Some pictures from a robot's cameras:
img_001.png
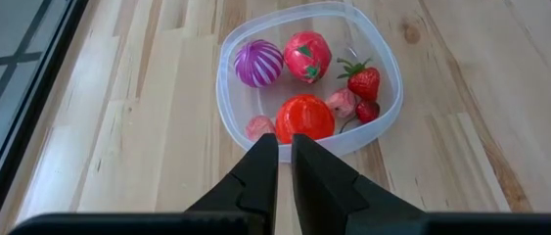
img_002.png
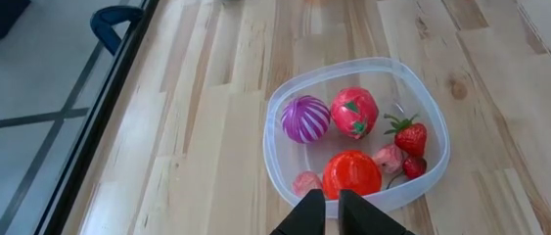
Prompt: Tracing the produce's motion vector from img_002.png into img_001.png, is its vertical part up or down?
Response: up

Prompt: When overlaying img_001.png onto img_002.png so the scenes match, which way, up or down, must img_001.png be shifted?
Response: down

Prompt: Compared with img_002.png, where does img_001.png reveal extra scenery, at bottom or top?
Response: bottom

